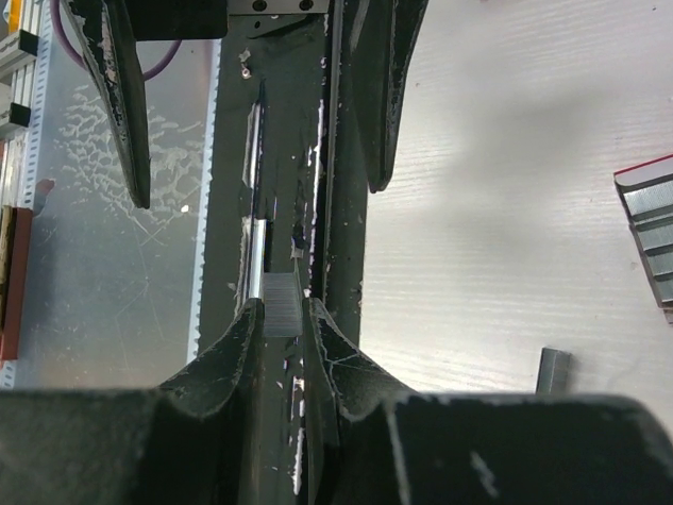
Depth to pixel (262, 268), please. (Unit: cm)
36.4 cm
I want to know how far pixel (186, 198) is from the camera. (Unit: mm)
417 mm
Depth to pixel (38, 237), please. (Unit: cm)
56.1 cm
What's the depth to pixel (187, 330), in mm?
400 mm
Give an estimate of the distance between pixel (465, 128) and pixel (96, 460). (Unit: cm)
29.6 cm
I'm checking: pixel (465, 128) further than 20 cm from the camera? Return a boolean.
true
